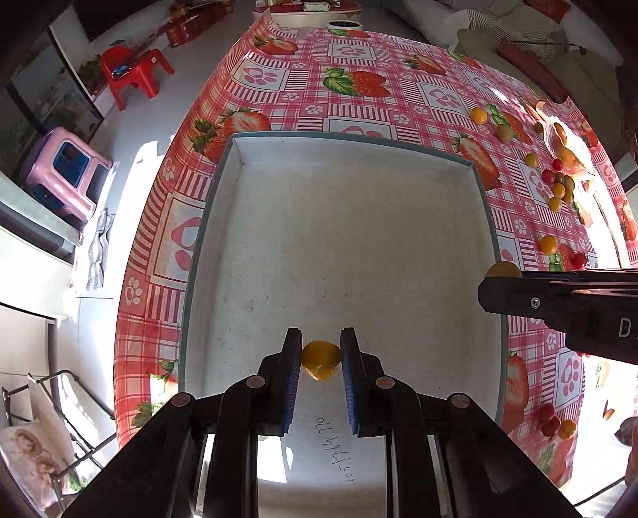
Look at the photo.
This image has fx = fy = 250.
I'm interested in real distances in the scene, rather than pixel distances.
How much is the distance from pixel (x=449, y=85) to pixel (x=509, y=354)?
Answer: roughly 37.3 cm
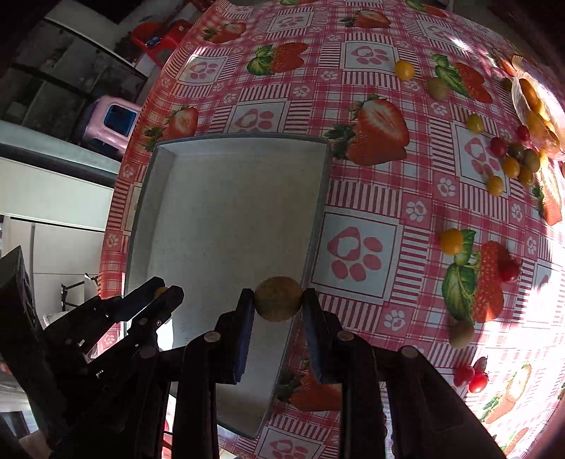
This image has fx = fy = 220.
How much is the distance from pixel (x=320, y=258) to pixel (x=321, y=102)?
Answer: roughly 16.0 cm
